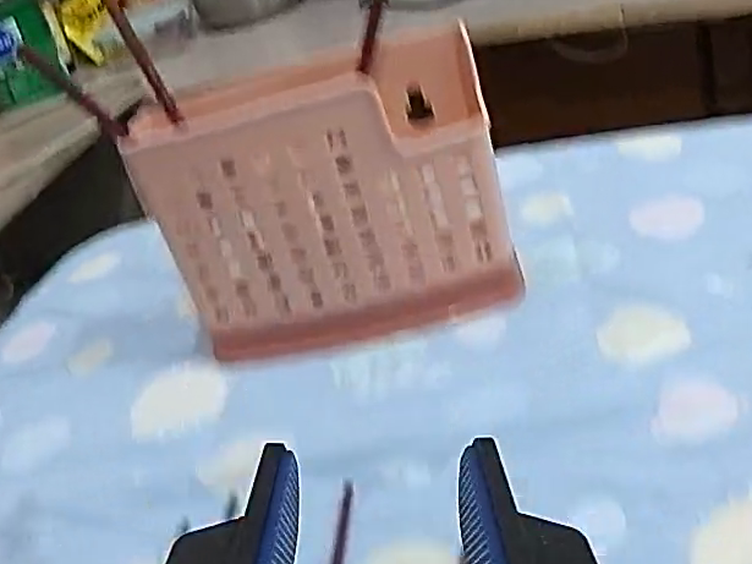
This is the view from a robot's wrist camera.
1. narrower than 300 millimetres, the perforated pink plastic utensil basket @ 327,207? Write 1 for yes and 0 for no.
1
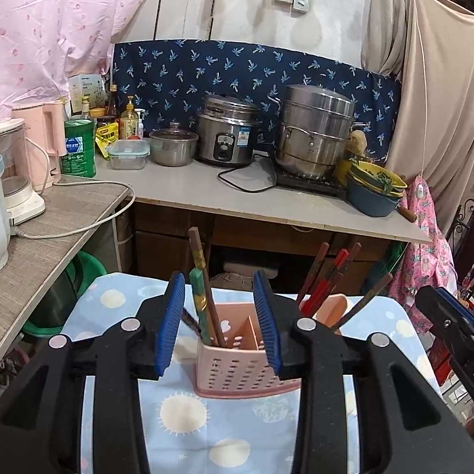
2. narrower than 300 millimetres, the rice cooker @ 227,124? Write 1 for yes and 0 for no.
1
